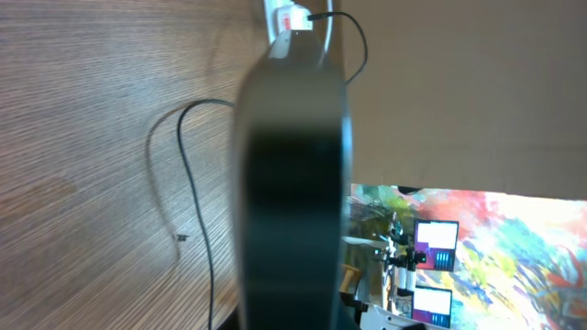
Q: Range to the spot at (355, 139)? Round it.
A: Roughly 91 centimetres
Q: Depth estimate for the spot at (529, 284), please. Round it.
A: Roughly 225 centimetres
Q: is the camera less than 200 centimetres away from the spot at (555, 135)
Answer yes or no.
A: Yes
